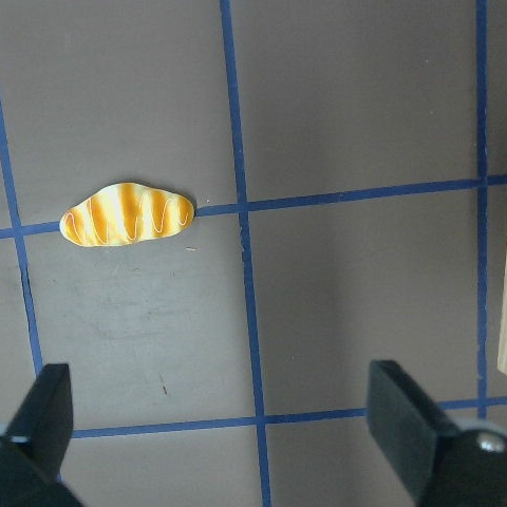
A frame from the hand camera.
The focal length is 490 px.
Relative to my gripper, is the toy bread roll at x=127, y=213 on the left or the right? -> left
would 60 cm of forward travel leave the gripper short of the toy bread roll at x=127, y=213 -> no
